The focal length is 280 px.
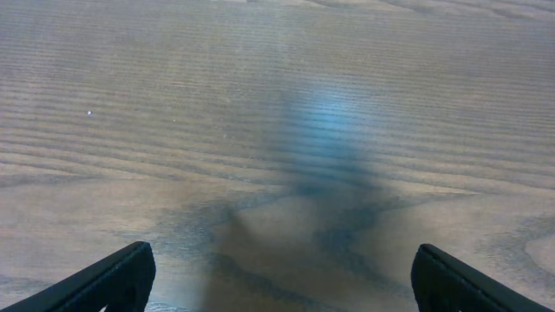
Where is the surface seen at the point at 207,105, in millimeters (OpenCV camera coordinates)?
(-53, -38, 216)

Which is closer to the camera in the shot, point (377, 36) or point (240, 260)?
point (240, 260)

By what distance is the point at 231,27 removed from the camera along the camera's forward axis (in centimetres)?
25.2

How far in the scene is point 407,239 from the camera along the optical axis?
0.176 m

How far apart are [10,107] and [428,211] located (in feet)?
1.011

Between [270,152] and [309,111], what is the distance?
0.046 metres

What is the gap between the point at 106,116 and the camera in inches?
8.25

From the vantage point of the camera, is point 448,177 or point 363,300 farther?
point 448,177

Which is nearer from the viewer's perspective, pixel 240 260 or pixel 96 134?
pixel 240 260

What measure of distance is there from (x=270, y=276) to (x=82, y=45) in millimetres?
242

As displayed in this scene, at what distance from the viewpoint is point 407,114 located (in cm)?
21.6

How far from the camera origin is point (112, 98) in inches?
8.53

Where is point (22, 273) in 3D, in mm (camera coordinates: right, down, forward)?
(-147, 68, 163)

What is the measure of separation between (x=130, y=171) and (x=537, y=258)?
26.7 centimetres

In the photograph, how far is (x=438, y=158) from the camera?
20.1 centimetres

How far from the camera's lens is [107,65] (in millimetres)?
230

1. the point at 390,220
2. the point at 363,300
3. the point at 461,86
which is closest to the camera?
the point at 363,300

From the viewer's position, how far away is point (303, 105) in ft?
0.715

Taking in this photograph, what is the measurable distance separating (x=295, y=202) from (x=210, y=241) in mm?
58

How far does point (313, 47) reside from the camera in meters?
0.244

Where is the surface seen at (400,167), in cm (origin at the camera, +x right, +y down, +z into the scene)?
(8.7, 0.8, 19.7)

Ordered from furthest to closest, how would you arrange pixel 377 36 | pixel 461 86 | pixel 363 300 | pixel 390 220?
pixel 377 36 > pixel 461 86 > pixel 390 220 > pixel 363 300

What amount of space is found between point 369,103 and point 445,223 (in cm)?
10.0
